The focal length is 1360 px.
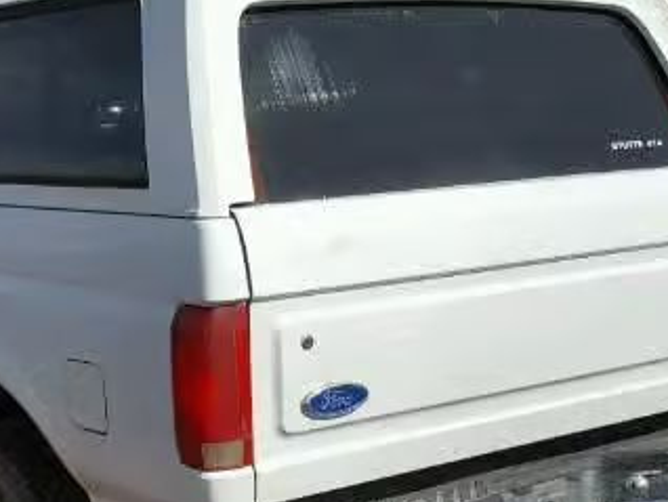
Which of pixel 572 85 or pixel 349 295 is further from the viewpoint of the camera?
pixel 572 85

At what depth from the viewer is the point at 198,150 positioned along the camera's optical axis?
10.2ft

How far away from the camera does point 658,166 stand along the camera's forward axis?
416 centimetres

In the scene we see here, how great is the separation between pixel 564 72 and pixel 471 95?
0.43 m

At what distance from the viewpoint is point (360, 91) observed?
358cm

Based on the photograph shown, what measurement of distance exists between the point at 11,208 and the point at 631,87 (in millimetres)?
1932

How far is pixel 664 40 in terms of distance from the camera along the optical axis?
438 centimetres

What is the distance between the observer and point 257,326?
3027 mm

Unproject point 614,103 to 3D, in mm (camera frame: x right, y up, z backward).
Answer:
(841, 440, -4217)

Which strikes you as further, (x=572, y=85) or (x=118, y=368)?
(x=572, y=85)

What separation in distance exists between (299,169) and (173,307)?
0.52 m

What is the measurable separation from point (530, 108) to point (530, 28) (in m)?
0.29

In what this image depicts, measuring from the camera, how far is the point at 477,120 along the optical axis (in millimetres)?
3820

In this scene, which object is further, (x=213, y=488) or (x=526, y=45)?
(x=526, y=45)

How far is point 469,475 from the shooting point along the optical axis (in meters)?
3.59

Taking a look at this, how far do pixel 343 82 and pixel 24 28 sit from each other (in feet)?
3.41

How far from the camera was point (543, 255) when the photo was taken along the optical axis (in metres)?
3.59

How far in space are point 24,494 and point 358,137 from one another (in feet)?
4.27

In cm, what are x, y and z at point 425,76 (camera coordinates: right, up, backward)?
(25, 47, -377)

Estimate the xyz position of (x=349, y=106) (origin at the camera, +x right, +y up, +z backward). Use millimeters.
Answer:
(38, 371, -3534)

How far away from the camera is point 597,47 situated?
4279mm
